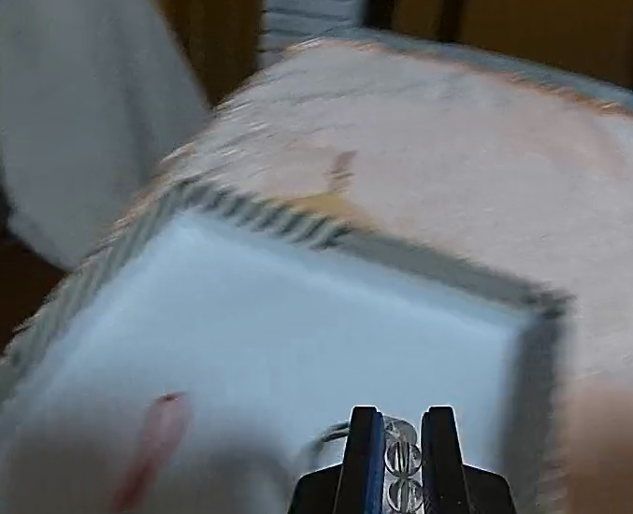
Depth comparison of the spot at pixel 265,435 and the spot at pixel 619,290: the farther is the spot at pixel 619,290.
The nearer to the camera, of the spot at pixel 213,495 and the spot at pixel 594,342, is the spot at pixel 213,495.
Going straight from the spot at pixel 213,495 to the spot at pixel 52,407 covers 89 millimeters.
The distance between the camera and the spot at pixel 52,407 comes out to 243 millimeters.
